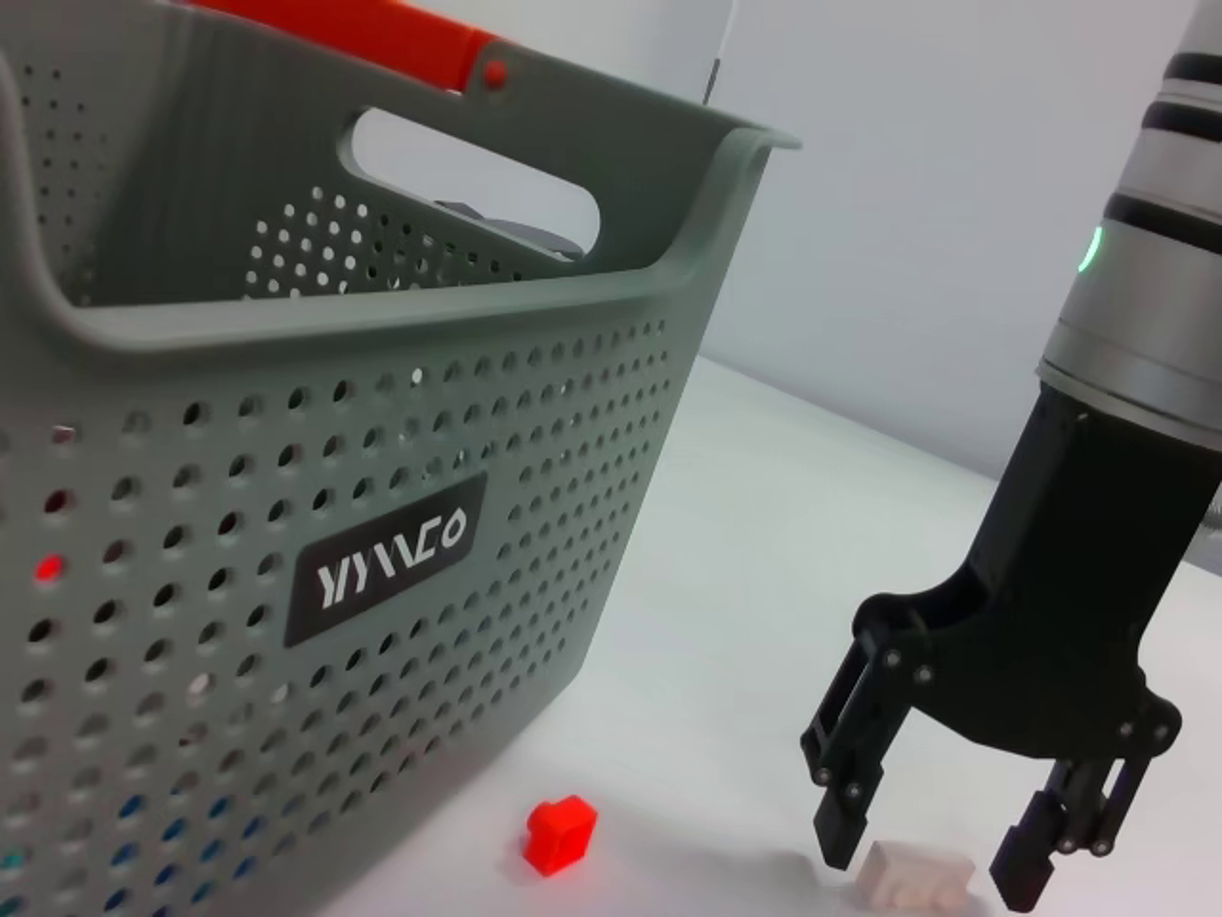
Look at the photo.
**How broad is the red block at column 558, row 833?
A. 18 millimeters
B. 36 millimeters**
A

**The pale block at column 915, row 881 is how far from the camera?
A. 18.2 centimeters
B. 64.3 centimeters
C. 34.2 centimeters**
C

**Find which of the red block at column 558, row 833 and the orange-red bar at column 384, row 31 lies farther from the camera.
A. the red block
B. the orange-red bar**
B

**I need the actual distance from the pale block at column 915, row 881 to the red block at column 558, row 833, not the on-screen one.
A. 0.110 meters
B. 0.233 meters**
A

